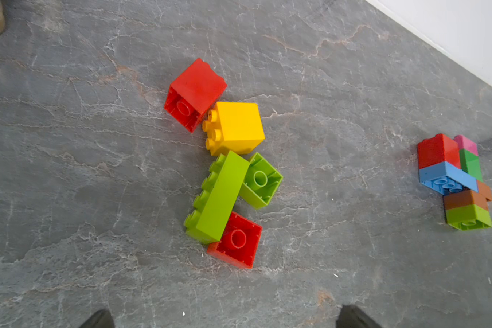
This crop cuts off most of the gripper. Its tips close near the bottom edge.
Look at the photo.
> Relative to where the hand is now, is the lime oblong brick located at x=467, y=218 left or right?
right
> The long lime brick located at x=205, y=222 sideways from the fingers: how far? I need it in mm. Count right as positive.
-13
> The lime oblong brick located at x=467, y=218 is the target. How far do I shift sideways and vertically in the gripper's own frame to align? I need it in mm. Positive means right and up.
309, -88
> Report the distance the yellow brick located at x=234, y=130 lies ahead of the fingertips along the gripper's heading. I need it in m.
0.132
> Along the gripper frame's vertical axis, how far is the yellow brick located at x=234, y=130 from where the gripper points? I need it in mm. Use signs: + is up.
35
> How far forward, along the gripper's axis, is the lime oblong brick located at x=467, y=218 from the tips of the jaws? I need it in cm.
19.5
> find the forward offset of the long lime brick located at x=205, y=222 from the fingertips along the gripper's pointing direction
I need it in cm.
7.7
